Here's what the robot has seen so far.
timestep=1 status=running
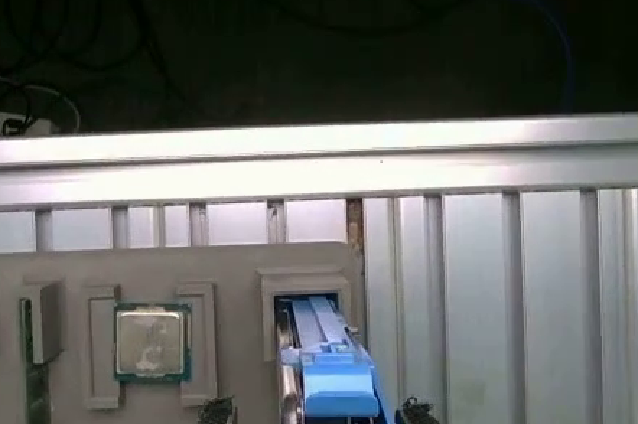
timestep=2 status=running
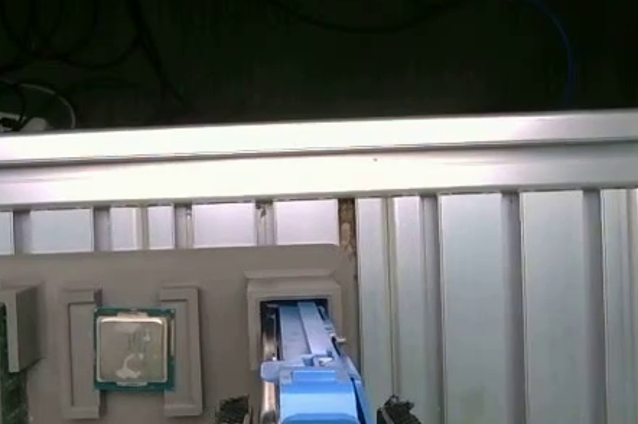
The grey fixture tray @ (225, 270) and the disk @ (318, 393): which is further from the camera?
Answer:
The grey fixture tray.
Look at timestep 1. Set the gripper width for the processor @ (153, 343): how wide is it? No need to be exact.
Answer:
4 centimetres.
